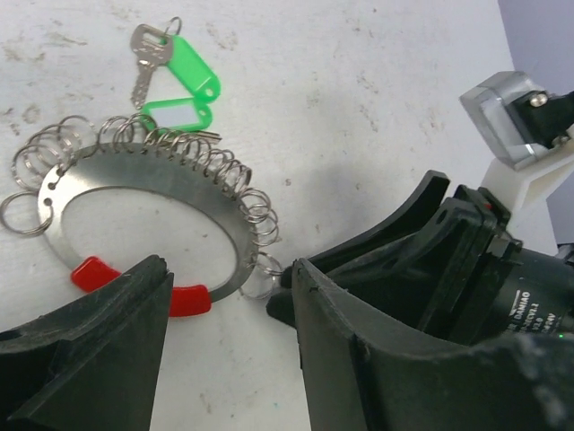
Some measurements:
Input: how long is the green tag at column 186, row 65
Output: 4 cm.
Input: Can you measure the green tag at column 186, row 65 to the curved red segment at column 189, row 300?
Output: 15 cm.
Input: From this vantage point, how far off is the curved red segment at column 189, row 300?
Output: 23 cm.
